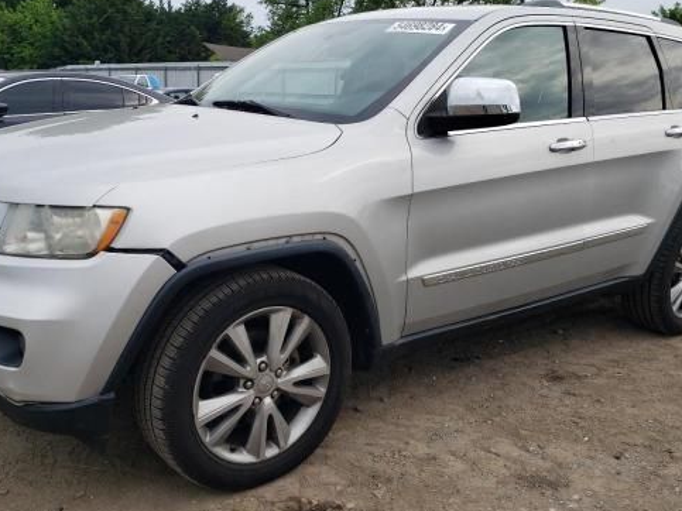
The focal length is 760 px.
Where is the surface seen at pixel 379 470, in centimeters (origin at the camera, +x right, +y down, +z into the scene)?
(14, 82, 289)

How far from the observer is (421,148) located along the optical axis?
9.56 ft

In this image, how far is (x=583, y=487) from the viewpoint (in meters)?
2.83

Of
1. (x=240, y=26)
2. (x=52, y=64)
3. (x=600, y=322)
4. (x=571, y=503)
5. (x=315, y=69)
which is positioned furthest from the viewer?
(x=240, y=26)

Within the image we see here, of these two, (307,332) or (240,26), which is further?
(240,26)

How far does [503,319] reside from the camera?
341cm

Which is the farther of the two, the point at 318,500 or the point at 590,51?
the point at 590,51

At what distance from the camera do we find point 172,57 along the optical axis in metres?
50.5

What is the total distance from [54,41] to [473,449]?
51.9 m

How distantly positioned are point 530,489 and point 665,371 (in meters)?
1.52

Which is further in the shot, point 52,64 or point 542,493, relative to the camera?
point 52,64

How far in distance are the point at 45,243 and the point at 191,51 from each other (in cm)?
5319

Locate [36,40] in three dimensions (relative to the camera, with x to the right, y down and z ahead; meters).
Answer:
(-20.42, -14.40, 51.03)

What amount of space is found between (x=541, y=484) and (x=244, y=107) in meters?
1.93

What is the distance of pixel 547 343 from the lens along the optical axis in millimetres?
4307

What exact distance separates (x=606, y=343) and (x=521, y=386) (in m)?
0.88

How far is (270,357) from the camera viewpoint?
260 centimetres

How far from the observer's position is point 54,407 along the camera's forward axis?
227cm

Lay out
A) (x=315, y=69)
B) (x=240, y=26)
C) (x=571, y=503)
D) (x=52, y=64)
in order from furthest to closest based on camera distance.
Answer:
(x=240, y=26) → (x=52, y=64) → (x=315, y=69) → (x=571, y=503)

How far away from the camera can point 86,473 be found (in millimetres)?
2836

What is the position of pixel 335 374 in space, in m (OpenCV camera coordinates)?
(-0.02, 0.44, 2.80)

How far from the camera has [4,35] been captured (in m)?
52.6

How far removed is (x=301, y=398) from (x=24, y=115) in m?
6.23
